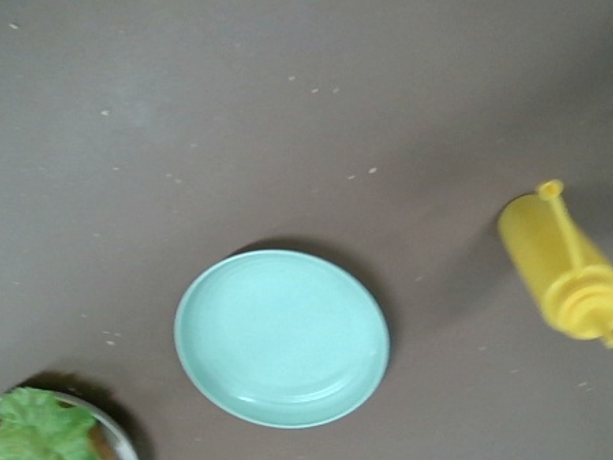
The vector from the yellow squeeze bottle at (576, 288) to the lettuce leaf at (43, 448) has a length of 56.2 centimetres.
